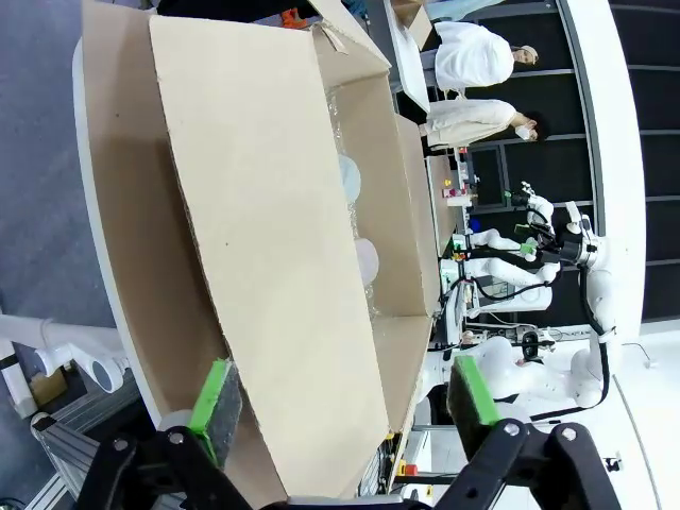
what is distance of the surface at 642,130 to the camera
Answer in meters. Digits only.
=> 3.574
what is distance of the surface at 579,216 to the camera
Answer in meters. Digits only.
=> 0.821
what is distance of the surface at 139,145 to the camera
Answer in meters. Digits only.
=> 0.221
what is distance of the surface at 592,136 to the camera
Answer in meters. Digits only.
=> 3.860
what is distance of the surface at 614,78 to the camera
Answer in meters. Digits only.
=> 3.415
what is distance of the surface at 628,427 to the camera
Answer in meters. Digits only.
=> 2.752
